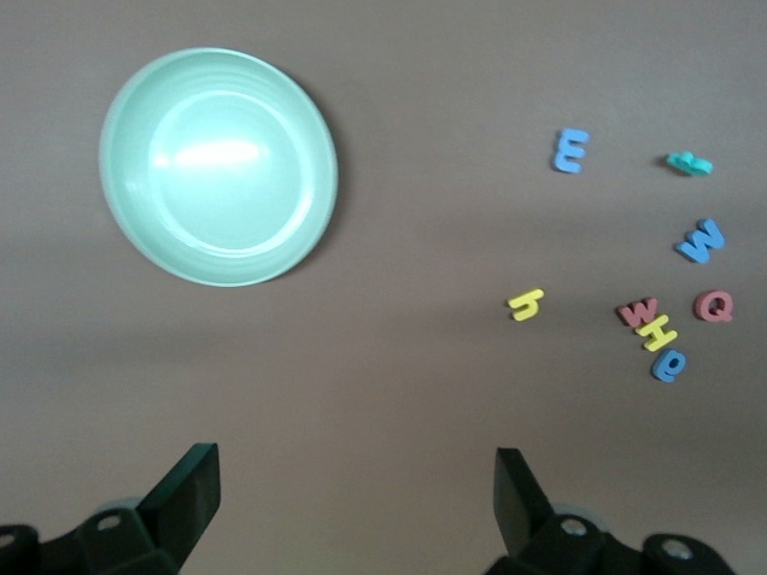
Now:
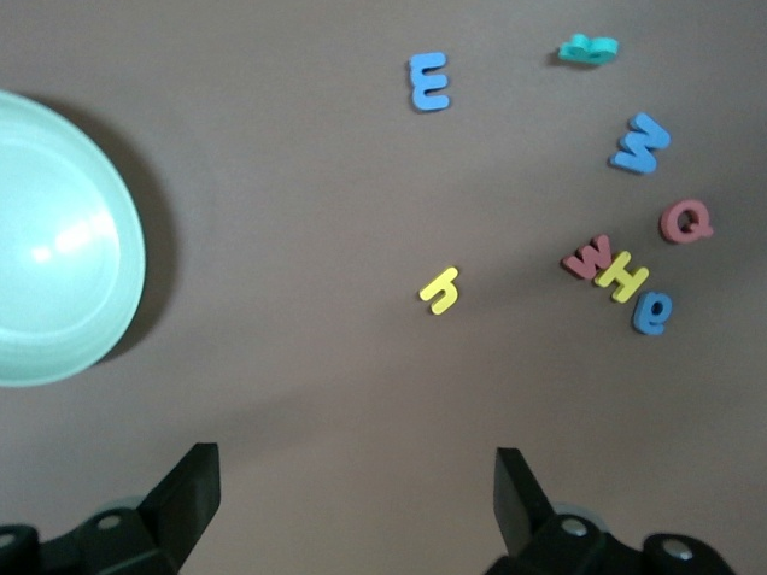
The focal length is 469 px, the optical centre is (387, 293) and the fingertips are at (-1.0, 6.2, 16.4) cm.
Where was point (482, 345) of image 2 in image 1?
[540, 353]
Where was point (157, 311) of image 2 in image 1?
[314, 257]
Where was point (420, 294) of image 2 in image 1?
[509, 302]
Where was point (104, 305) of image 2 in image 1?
[283, 238]
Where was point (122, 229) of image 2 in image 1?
[319, 184]
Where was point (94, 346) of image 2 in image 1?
[266, 267]
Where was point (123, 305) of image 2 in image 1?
[301, 243]
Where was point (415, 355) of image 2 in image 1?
[489, 345]
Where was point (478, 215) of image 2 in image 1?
[570, 256]
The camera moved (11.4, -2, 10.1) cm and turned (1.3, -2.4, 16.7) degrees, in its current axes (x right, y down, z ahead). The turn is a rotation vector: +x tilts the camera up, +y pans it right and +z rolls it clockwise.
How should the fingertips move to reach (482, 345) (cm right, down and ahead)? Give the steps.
Match in image 1: (540, 353)
Lens distortion: small
Without the rotation = (540, 353) rotated by (-1.3, 2.4, -16.7) degrees = (575, 314)
Parallax in x = 575 - 482 = 93 px
Pixels from centre = 575 - 387 = 188 px
Depth = (focal length · move right - pixels from centre · move ahead) / parallax = (469 · 11.4 - 188 · 10.1) / 93 = (5346.6 - 1898.8) / 93 = 3447.8 / 93 = 37.1 cm
Right of the camera = (x - centre x) · depth / focal length = (482 - 387) · 37.1 / 469 = 7.5 cm
Down from the camera = (y - centre y) · depth / focal length = (345 - 293) · 37.1 / 469 = 4.1 cm
Offset = (right, down, depth) - fingertips = (7.5, 4.1, 37.1) - (-1.0, 6.2, 16.4) = (8.5, -2.1, 20.7) cm
Would the fingertips close on that exact spot? no
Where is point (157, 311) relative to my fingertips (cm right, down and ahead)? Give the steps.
Match in image 1: (314, 257)
Lens distortion: small
Without the rotation = (314, 257) rotated by (-1.3, 2.4, -16.7) degrees = (328, 287)
Parallax in x = 328 - 157 = 171 px
Pixels from centre = 328 - 387 = -59 px
Depth = (focal length · move right - pixels from centre · move ahead) / parallax = (469 · 11.4 - (-59) · 10.1) / 171 = (5346.6 - (-595.9)) / 171 = 5942.5 / 171 = 34.8 cm
Right of the camera = (x - centre x) · depth / focal length = (157 - 387) · 34.8 / 469 = -17.1 cm
Down from the camera = (y - centre y) · depth / focal length = (311 - 293) · 34.8 / 469 = 1.3 cm
Offset = (right, down, depth) - fingertips = (-17.1, 1.3, 34.8) - (-1.0, 6.2, 16.4) = (-16.1, -4.9, 18.4) cm
Would the fingertips close on that exact spot? no
